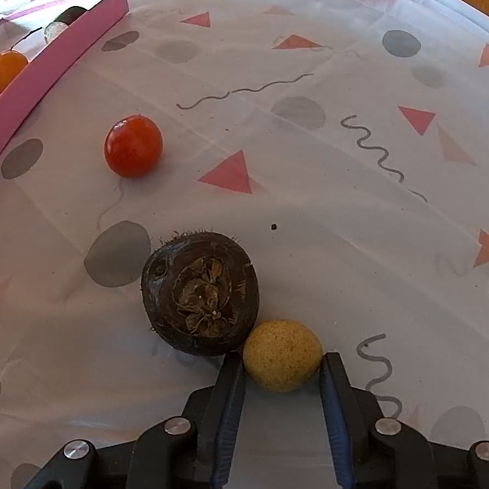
- Which of the two, the red tomato near 132,146 or the dark round fruit near 199,286, is physically smaller?
- The red tomato
- Image-space vertical direction of the red tomato near 132,146 relative to the dark round fruit near 199,286: up or down?
- Up
- The red tomato near 132,146 is fixed in place; which horizontal direction should the small yellow round fruit near 282,351 be shifted to reach it?
- Left
- If the red tomato near 132,146 were slid to the small yellow round fruit near 282,351, which way would it move in the image, down or up?
- Down
- which direction does the dark round fruit near 199,286 need to be dragged to reach the small yellow round fruit near 282,351, right or left?
- Right
- Hey, can you tell me if the small yellow round fruit near 282,351 is narrower than 6 cm?
- Yes
